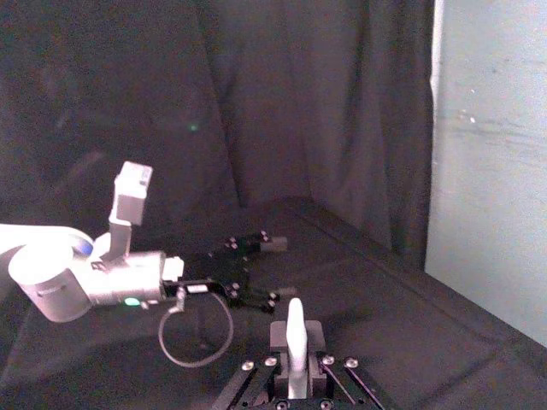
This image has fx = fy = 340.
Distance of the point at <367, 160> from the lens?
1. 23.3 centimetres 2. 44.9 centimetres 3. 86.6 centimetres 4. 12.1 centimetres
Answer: 3. 86.6 centimetres
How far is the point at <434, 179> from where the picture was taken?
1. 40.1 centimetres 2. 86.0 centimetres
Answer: 2. 86.0 centimetres
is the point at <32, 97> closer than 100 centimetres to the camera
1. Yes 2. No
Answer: 1. Yes
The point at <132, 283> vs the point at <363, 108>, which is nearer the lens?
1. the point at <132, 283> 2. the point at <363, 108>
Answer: 1. the point at <132, 283>
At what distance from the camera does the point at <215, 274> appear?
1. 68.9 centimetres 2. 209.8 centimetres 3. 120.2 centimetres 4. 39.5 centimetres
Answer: 4. 39.5 centimetres
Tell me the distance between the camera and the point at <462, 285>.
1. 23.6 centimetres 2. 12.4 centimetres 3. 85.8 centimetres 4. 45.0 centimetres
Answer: 3. 85.8 centimetres
